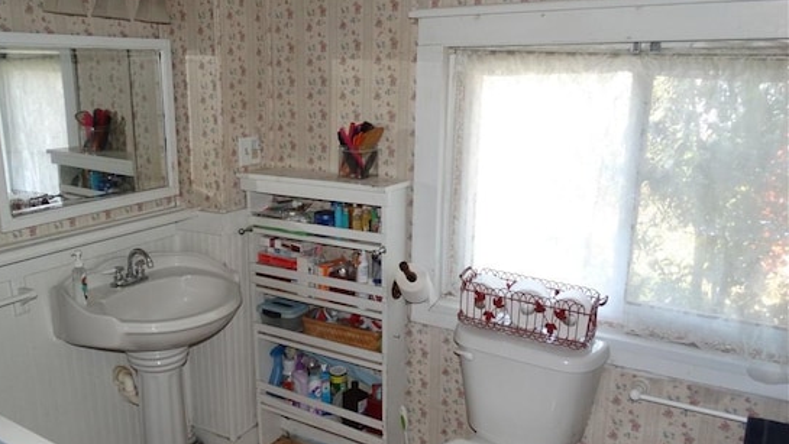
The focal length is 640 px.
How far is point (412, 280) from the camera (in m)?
2.348
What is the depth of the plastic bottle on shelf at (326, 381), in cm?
271.1
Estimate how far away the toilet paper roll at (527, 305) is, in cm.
203.7
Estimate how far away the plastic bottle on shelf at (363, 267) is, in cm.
243.9
